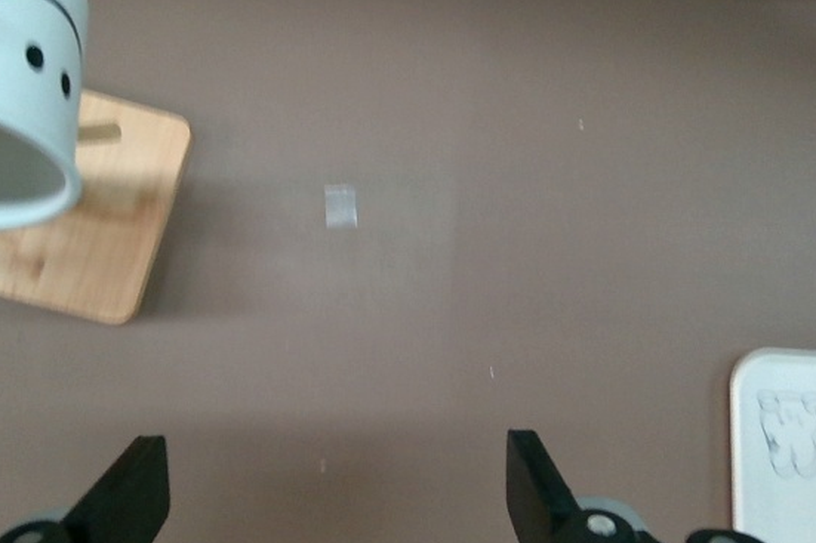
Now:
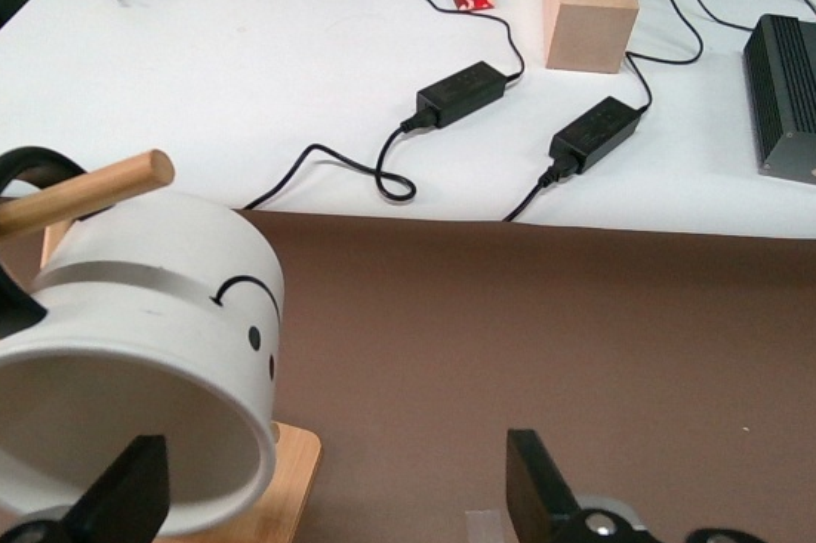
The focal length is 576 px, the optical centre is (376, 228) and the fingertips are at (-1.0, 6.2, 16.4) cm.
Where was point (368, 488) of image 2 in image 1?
[238, 168]
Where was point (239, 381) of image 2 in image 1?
[15, 106]
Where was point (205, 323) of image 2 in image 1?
out of view
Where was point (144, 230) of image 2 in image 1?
out of view
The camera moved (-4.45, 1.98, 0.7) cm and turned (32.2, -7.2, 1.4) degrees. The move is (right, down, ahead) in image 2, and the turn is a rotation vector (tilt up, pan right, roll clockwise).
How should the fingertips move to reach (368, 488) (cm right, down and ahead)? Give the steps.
Match in image 1: (238, 168)
Lens distortion: small
With the camera's turn undone = (238, 168) rotated by (-32.2, 7.2, -1.4) degrees = (307, 513)
Shift in x = 307 - 368 = -61 px
Pixels from centre = 307 - 376 = -69 px
Depth = (focal length * move right - pixels from centre * move ahead) / shift = (576 * (-4.45) - (-69) * 0.7) / (-61) = (-2563.2 - (-48.3)) / (-61) = -2514.9 / (-61) = 41.2 cm
Right of the camera ≈ -0.6 cm
Down from the camera ≈ 18.8 cm
Offset = (right, down, depth) - fingertips = (-0.6, 18.8, 41.2) - (-1.0, 6.2, 16.4) = (0.4, 12.6, 24.8) cm
Would closing now pinch that exact spot? no
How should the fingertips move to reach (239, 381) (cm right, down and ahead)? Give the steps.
Match in image 1: (15, 106)
Lens distortion: small
With the camera's turn undone = (15, 106) rotated by (-32.2, 7.2, -1.4) degrees = (98, 446)
Shift in x = 98 - 239 = -141 px
Pixels from centre = 98 - 376 = -278 px
Depth = (focal length * move right - pixels from centre * move ahead) / shift = (576 * (-4.45) - (-278) * 0.7) / (-141) = (-2563.2 - (-194.6)) / (-141) = -2368.6 / (-141) = 16.8 cm
Right of the camera = (x - centre x) * depth / focal length = (239 - 376) * 16.8 / 576 = -4.0 cm
Down from the camera = (y - centre y) * depth / focal length = (381 - 228) * 16.8 / 576 = 4.5 cm
Offset = (right, down, depth) - fingertips = (-4.0, 4.5, 16.8) - (-1.0, 6.2, 16.4) = (-3.0, -1.7, 0.4) cm
Would closing now pinch that exact spot? maybe
